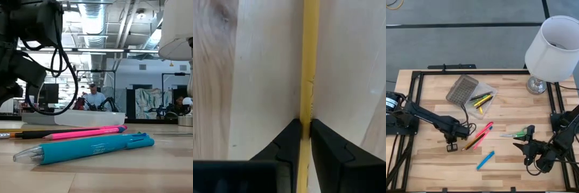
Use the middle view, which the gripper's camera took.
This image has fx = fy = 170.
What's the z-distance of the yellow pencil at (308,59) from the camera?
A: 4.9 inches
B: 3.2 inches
B
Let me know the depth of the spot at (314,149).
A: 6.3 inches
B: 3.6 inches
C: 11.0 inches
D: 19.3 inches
B
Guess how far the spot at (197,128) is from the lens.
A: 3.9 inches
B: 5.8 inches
A
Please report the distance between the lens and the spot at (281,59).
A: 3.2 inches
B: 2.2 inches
A
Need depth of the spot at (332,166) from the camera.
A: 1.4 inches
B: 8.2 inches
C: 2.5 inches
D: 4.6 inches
C
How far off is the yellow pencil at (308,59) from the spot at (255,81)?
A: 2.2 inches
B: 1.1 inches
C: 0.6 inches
B
